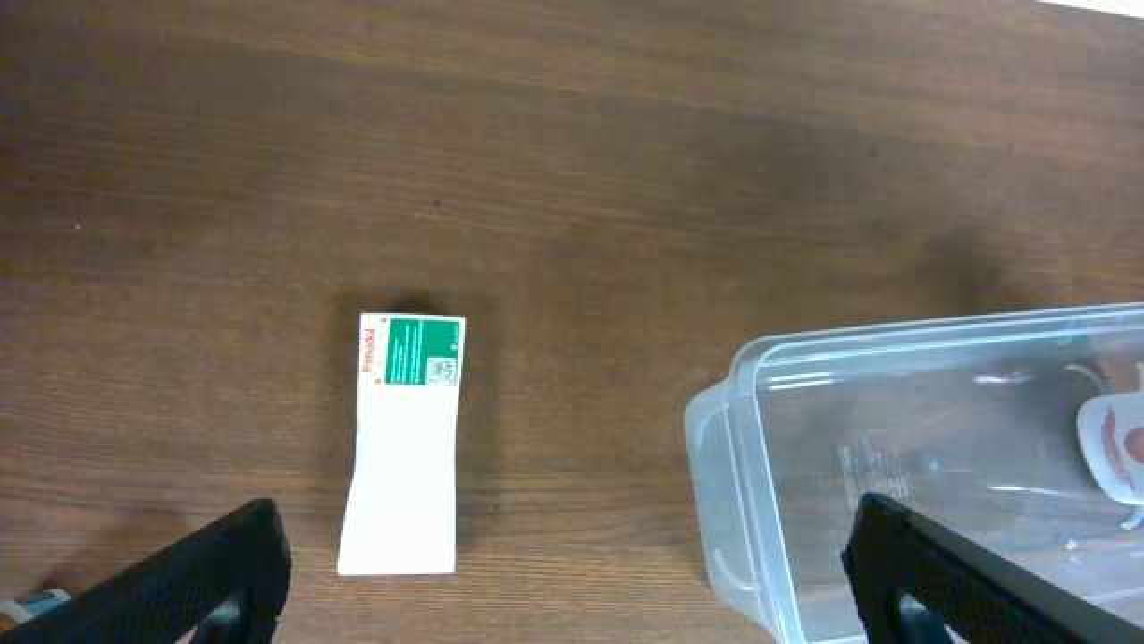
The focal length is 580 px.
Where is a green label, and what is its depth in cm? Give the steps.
Location: (422, 338)
Edge pixels: (389, 350), (456, 353)
Span in pixels = √((456 − 389)² + (353 − 350)²) = 67 px
Real span ≈ 3.2 cm
Distance from the camera = focal length × real span ÷ span in pixels = 580 × 3.2 ÷ 67 = 27.7 cm
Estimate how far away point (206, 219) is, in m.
0.32
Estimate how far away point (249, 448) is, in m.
0.29
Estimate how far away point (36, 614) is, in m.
0.25
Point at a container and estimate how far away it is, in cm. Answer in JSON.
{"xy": [919, 412], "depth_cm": 34.9}
